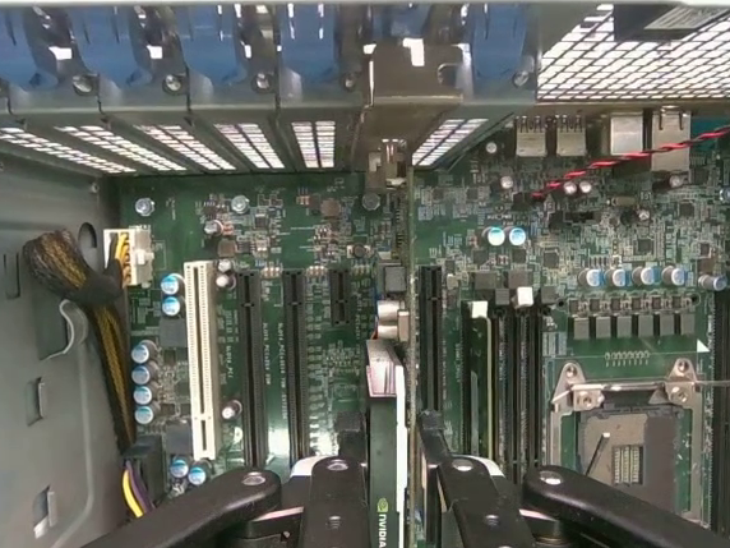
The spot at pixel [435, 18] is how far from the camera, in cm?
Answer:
Around 11.0 cm.
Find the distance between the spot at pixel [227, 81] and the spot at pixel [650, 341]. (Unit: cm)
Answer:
Somewhere around 22.3 cm.
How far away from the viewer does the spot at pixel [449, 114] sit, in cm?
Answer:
Approximately 12.8 cm.
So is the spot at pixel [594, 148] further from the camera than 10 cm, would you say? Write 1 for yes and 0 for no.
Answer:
1
